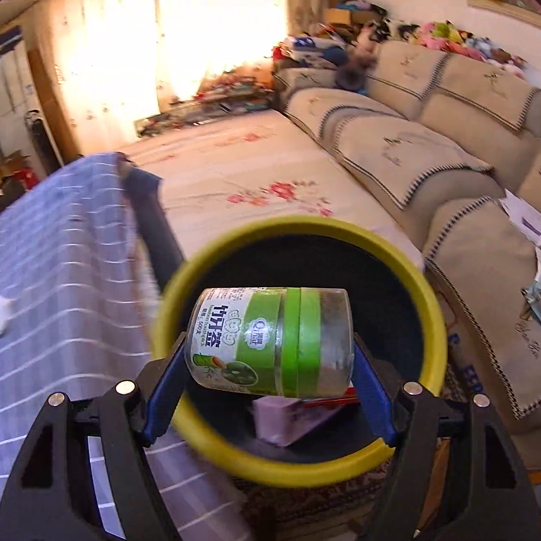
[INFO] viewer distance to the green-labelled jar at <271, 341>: 102 mm.
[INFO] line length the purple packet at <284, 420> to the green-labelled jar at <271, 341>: 160 mm.
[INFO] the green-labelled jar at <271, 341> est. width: 51 mm.
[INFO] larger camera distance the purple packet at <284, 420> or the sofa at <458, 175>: The sofa.
